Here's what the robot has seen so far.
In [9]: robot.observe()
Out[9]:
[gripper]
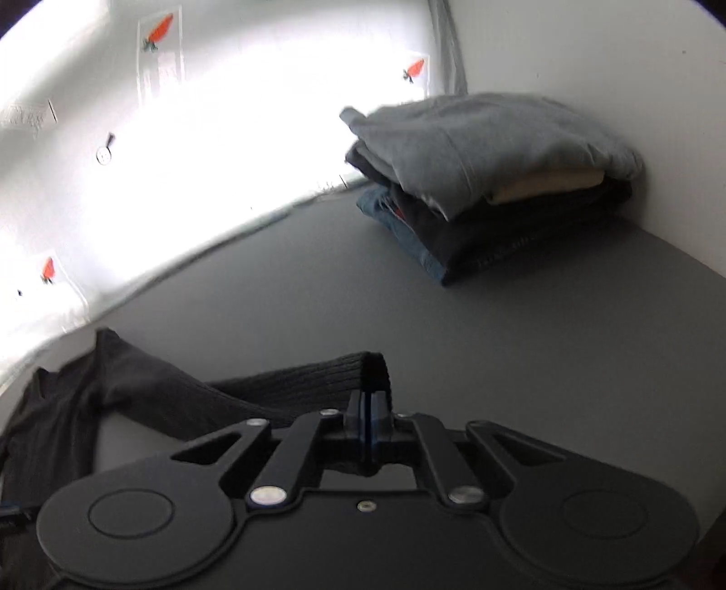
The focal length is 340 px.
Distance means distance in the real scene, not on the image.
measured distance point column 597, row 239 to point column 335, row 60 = 20.3 inches
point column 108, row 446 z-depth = 11.2 inches
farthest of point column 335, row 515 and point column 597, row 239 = point column 597, row 239
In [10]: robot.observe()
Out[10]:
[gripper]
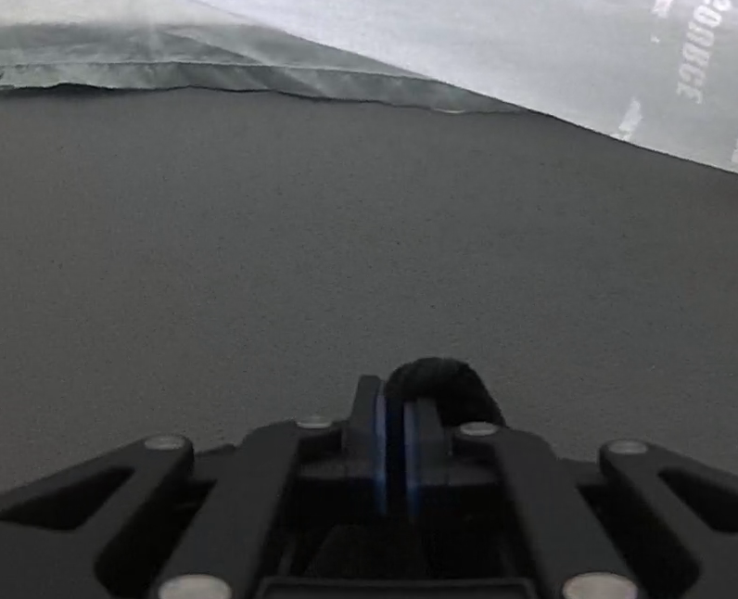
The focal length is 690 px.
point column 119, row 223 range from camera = 8.2 inches
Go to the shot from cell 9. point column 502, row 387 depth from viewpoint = 10.2 inches
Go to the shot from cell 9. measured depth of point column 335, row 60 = 18.5 inches
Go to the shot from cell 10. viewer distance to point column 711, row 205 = 7.9 inches
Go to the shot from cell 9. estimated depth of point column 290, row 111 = 19.4 inches
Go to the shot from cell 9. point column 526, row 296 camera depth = 13.0 inches
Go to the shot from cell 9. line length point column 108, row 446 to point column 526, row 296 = 19.9 inches
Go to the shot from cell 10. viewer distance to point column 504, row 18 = 7.3 inches
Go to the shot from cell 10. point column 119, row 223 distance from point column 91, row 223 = 0.4 inches
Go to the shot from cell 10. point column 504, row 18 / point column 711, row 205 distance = 3.5 inches
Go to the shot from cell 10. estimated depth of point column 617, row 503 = 3.2 inches
